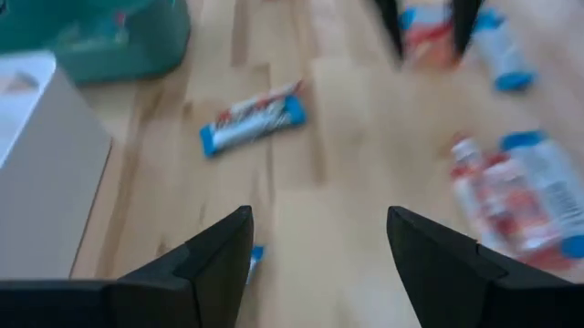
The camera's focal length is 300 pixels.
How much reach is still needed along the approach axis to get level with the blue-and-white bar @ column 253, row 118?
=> I'd say 16.4 cm.
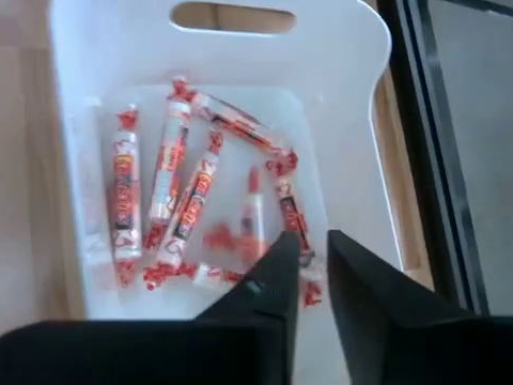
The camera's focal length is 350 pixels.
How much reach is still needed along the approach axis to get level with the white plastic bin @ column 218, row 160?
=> I'd say 8.8 cm.
